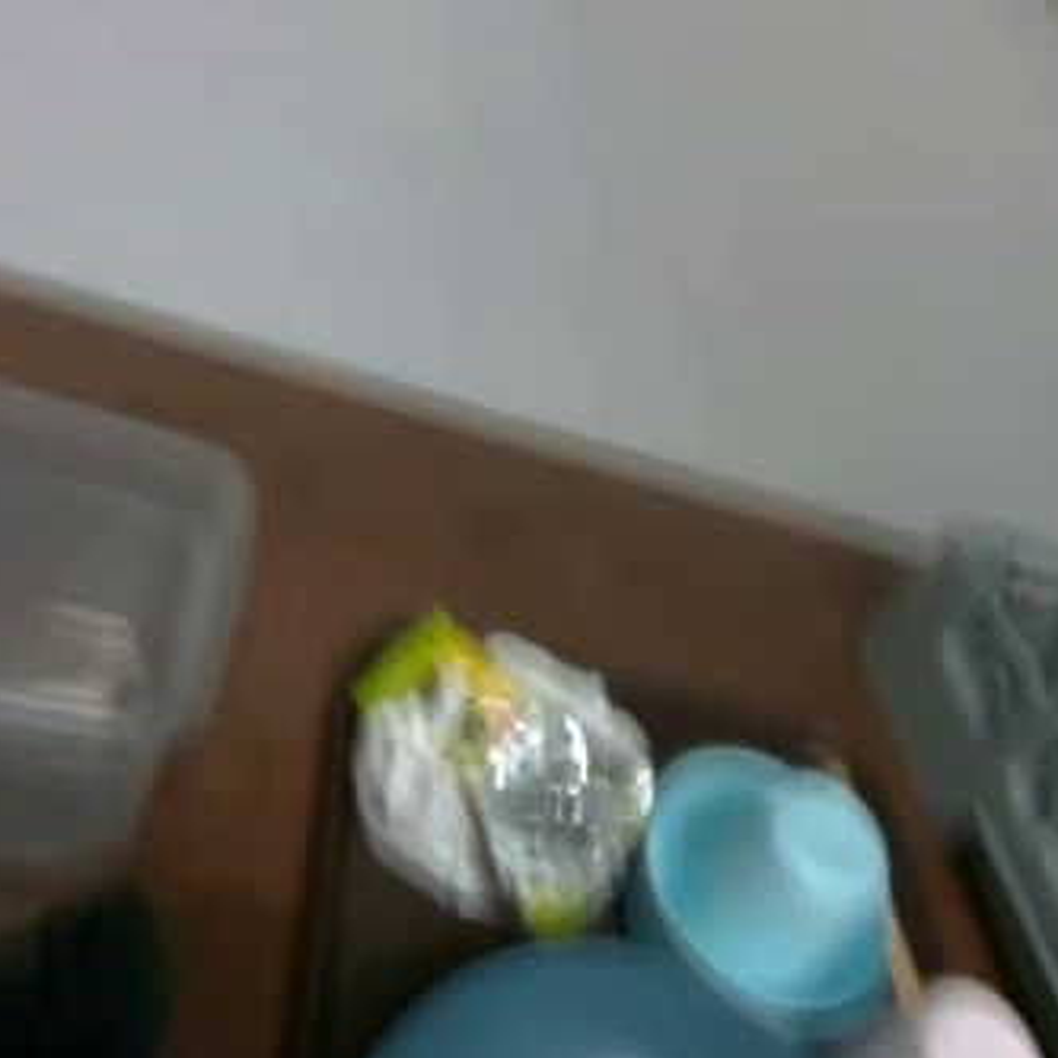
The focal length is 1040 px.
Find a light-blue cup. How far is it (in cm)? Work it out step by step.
Pixel: (760, 890)
Edges: (642, 849), (887, 931)
Apparent size = √((887 - 642)² + (931 - 849)²) = 258 px
Real size ≈ 10.5 cm
Distance = focal length × real size / apparent size = 1040 × 10.5 / 258 = 42.3 cm
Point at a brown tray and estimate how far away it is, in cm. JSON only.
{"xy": [387, 941], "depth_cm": 38.4}
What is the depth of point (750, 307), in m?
0.648
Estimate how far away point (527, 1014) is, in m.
0.366
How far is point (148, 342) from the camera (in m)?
0.565
